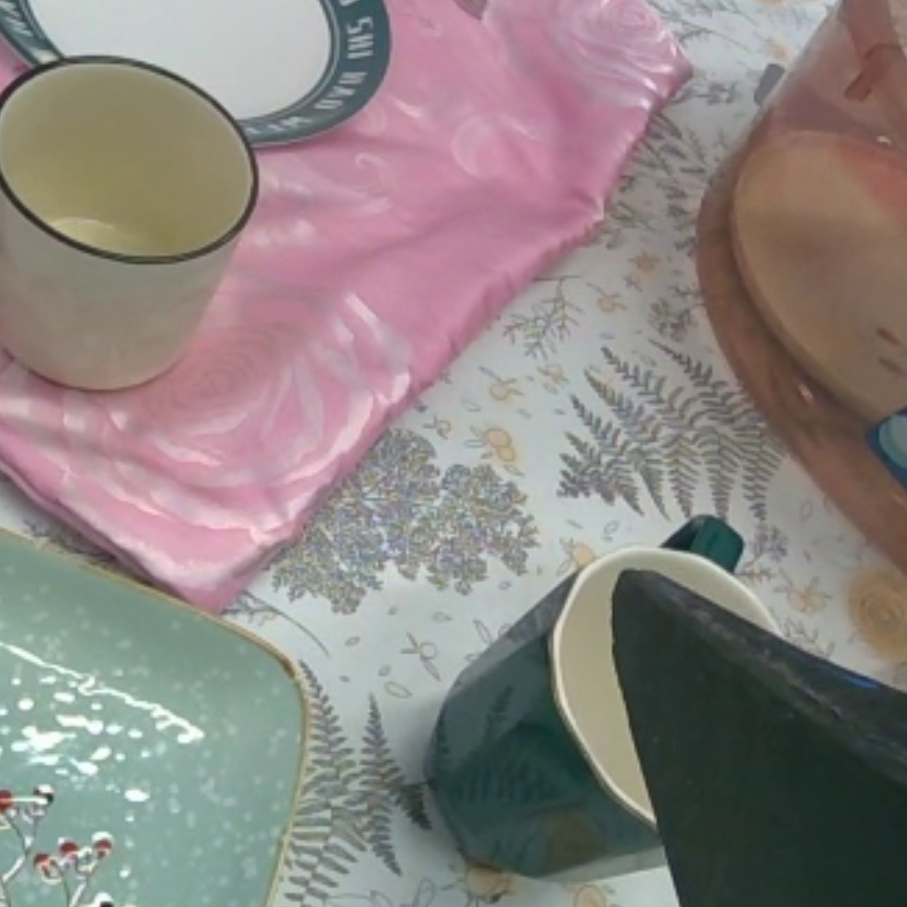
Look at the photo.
### Of the two sideways gaps around the cream mug at (109, 182), is the gap to the left border the smaller one?
Yes.

### In pixel coordinates, is x of the cream mug at (109, 182) minus x of the dark mug at (535, 774) negative or positive?
Negative.

### Scanning the image from right to left, would you reach the dark mug at (535, 774) after or before the gripper?
Before.

